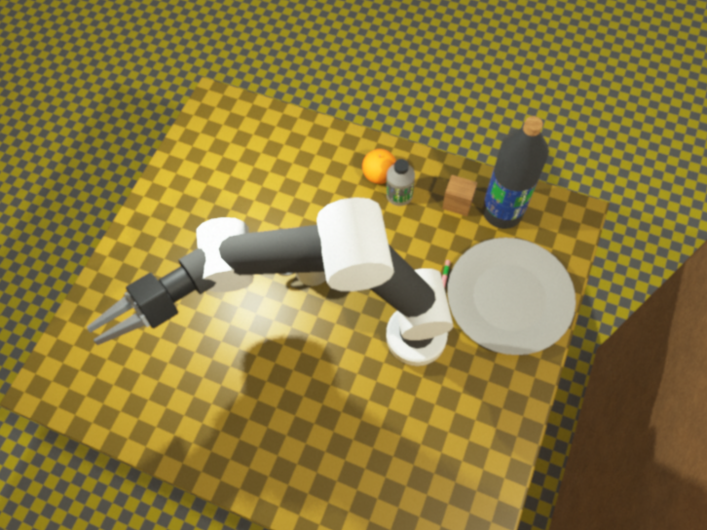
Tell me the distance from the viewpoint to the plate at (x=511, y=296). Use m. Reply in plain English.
Estimated at 1.3 m.
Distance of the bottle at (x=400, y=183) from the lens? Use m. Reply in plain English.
Its depth is about 1.4 m.
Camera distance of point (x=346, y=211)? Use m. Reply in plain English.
It's 0.9 m away.
